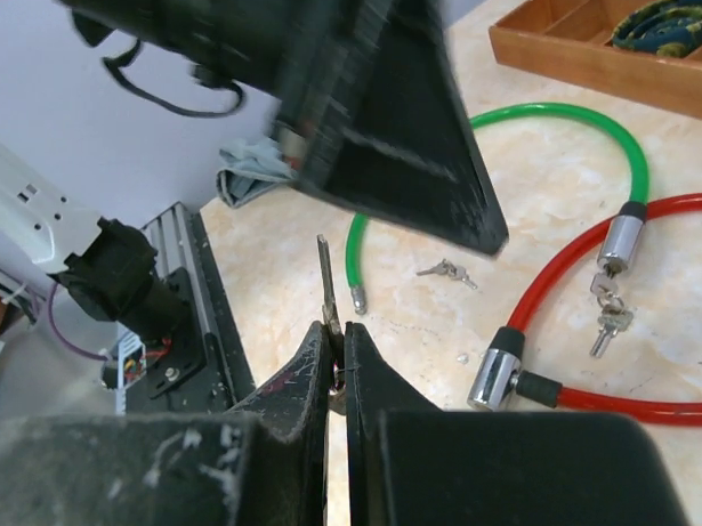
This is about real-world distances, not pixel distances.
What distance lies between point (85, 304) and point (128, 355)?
0.409 feet

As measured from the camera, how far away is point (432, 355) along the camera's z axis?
1.157ft

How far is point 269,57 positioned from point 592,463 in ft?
0.568

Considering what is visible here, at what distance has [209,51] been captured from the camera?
0.568 ft

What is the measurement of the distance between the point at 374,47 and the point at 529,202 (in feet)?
1.020

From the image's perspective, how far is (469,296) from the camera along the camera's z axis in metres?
0.372

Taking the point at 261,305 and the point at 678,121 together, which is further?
the point at 261,305

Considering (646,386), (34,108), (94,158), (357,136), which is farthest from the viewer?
(94,158)

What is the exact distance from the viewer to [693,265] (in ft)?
0.990

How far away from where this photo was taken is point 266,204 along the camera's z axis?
63.6 centimetres

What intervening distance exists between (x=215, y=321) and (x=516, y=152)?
1.241 feet

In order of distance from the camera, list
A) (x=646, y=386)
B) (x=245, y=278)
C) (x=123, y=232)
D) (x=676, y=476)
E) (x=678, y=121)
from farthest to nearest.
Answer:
1. (x=245, y=278)
2. (x=123, y=232)
3. (x=678, y=121)
4. (x=646, y=386)
5. (x=676, y=476)

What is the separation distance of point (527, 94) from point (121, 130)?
1.925ft

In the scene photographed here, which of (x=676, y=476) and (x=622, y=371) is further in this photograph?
(x=622, y=371)

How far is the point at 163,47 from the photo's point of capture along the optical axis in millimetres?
180

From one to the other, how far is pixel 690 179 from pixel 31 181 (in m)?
0.551

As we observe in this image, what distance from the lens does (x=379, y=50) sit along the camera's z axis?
143 mm

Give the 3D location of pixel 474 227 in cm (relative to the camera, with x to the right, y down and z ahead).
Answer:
(4.7, -1.3, 17.0)

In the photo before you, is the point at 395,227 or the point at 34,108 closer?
the point at 395,227

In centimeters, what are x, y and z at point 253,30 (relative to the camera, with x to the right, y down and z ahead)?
(-3.6, -8.6, 16.5)

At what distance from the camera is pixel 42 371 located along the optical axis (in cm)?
61.6

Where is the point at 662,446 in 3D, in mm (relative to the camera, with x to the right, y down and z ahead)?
(175, 103, 245)

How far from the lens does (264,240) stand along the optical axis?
0.578 m
